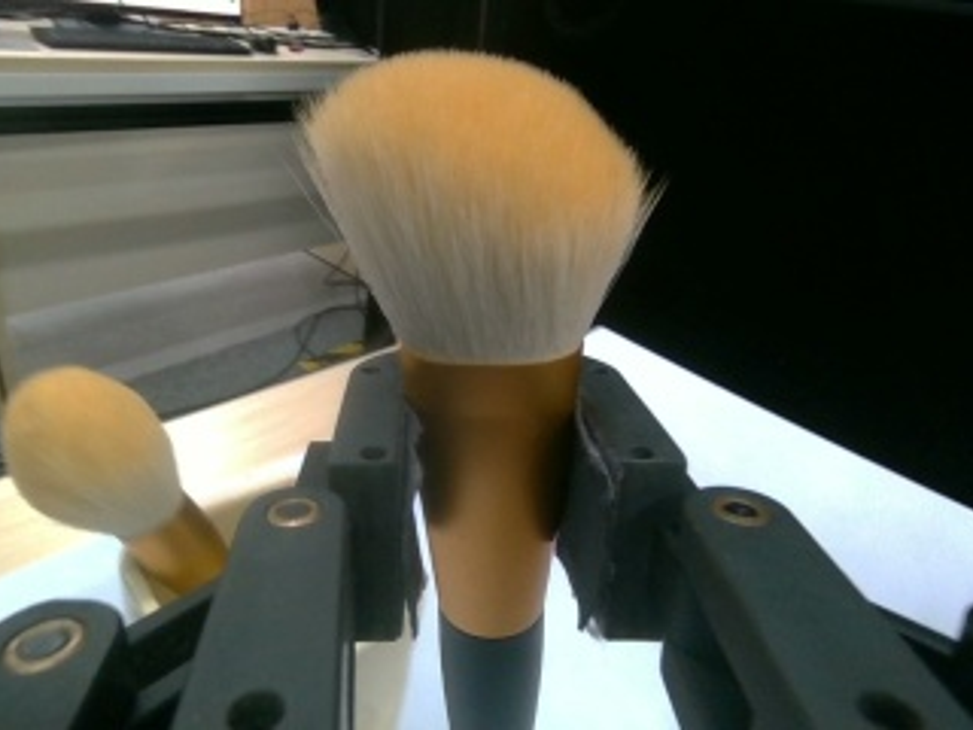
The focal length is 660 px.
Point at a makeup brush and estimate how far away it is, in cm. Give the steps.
Position in the image: (83, 433)
Edge pixels: (7, 401), (216, 532)
Apparent size = sqrt((216 - 7)^2 + (532 - 401)^2) = 247 px
True size: about 7.2 cm
Distance = focal length * true size / apparent size = 660 * 7.2 / 247 = 19.2 cm
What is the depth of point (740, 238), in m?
1.019
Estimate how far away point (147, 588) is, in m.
0.204
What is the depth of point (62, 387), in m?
0.181
